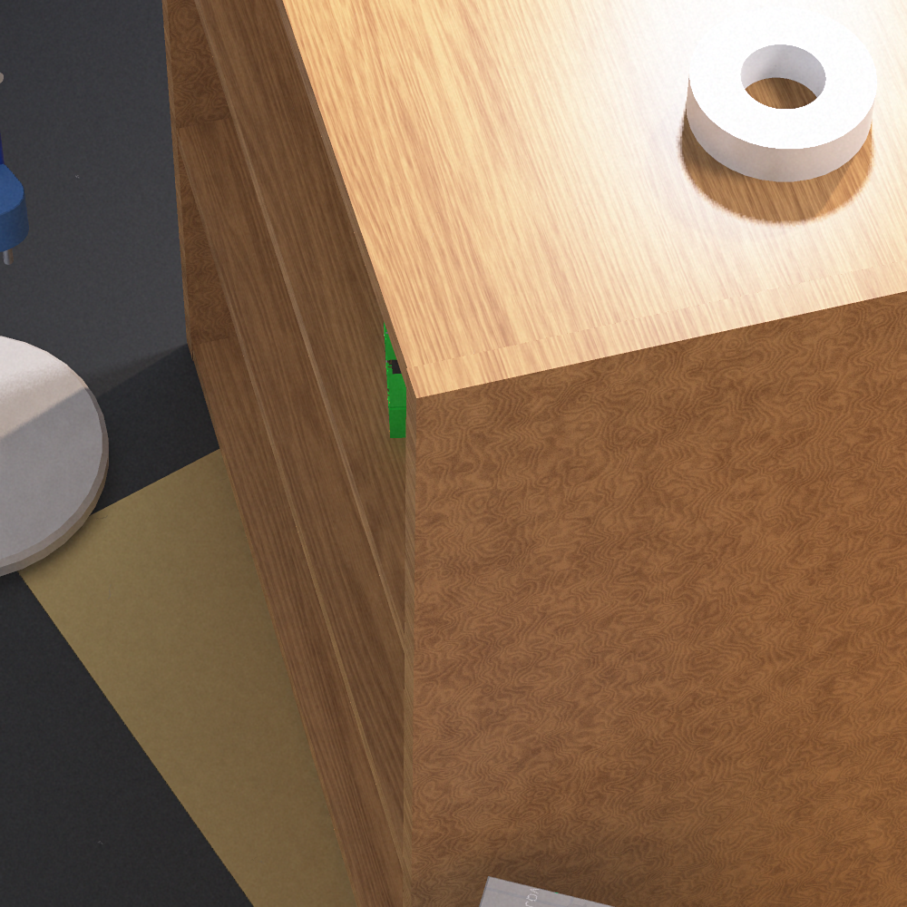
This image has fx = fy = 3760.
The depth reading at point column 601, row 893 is 1.7 m.
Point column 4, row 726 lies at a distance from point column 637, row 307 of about 0.6 m.
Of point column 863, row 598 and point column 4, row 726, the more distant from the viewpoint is point column 4, row 726.
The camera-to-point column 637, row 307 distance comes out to 1.4 m.
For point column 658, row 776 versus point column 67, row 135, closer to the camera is point column 658, row 776.
